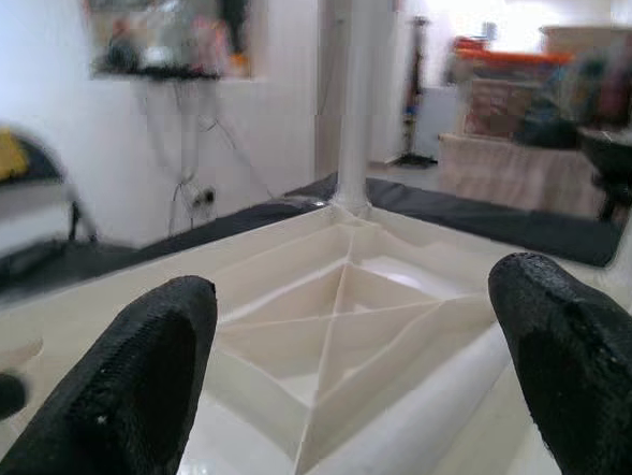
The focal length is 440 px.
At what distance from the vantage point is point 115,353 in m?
0.067

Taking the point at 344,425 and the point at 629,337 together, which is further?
the point at 344,425

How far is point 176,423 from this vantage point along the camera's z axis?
7.7 cm

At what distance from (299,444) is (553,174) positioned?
131.7 cm

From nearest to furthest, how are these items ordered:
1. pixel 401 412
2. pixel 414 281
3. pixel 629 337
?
1. pixel 629 337
2. pixel 401 412
3. pixel 414 281

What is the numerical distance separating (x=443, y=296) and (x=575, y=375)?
34.1cm

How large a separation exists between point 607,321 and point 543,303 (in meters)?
0.011

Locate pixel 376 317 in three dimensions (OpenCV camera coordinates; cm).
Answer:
(4.4, 5.9, 32.2)

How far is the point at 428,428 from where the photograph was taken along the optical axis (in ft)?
0.655

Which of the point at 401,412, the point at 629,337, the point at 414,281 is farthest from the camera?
the point at 414,281

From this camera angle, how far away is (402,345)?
29.2 cm

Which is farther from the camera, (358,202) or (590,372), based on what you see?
(358,202)

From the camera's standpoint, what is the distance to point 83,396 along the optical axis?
2.40 inches

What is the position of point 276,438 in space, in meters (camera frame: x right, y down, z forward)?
(-0.022, 0.112, 0.243)

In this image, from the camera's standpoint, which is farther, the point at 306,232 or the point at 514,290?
the point at 306,232

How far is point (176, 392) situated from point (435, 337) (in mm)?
267

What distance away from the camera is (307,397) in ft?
0.862

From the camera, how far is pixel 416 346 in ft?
0.987

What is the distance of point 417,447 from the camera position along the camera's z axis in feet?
0.613

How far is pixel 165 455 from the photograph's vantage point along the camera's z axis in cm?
7.4

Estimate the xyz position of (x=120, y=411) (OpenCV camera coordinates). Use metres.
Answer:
(-0.028, 0.025, 0.062)

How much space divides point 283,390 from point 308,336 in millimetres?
64
